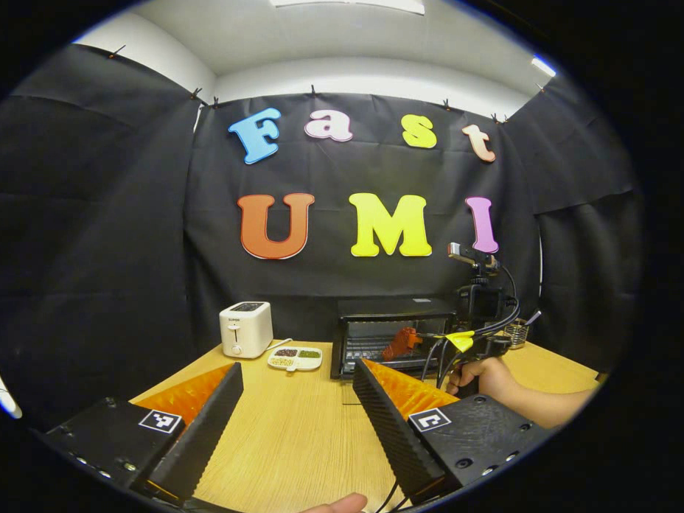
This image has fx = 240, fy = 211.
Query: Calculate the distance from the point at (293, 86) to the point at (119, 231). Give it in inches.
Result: About 46.2 in
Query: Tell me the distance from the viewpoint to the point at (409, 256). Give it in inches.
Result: About 35.7 in
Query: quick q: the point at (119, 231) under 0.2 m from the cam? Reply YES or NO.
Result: NO
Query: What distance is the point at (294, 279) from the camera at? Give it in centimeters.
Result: About 86.2 cm
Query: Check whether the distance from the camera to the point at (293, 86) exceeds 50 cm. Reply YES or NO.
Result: YES
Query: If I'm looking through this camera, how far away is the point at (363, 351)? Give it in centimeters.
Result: About 58.8 cm
